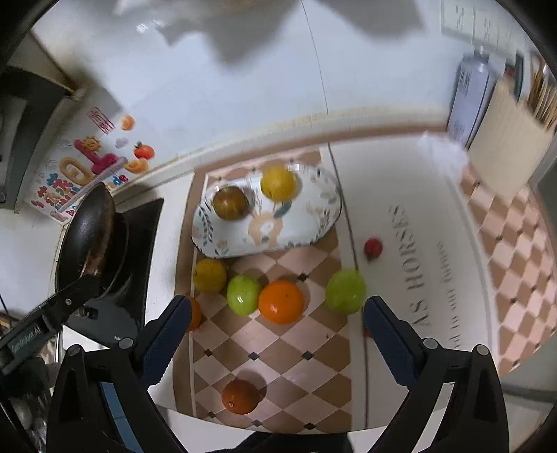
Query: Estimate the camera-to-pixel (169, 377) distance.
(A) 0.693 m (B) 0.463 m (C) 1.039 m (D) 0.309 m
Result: (D)
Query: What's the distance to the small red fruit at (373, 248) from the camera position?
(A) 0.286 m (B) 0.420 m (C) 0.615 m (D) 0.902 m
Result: (A)
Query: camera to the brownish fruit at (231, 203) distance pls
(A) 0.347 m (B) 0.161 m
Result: (A)
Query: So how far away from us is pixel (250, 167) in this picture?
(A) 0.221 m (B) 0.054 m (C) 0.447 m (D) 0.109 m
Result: (C)
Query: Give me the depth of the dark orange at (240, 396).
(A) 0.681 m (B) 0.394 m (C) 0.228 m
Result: (C)
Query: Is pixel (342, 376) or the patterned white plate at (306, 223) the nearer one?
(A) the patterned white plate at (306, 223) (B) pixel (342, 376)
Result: (B)
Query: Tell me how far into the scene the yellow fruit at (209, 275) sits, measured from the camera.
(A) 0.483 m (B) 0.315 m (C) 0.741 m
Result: (B)
